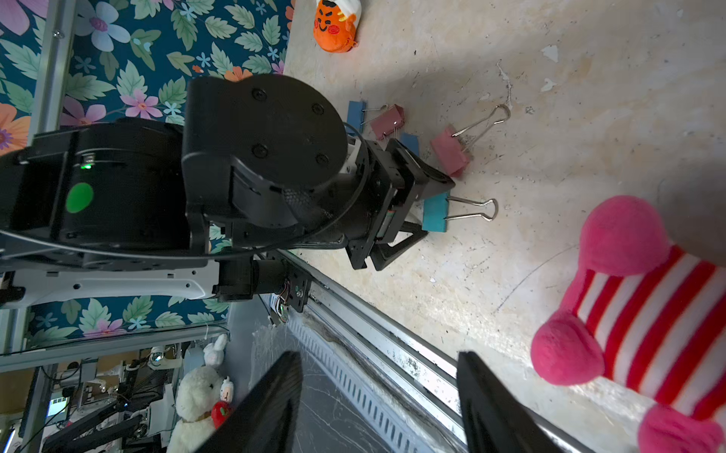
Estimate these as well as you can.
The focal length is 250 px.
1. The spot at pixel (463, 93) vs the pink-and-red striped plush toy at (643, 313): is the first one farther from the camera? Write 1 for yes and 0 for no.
1
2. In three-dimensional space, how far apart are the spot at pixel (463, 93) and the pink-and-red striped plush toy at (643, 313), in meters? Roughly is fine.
~0.24 meters
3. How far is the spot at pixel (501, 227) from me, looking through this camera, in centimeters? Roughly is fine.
~25 centimeters
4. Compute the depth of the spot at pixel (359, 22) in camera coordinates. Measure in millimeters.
~447 millimeters
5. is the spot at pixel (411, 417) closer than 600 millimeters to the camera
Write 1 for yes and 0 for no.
1
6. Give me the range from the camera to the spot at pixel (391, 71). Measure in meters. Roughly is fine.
~0.38 meters
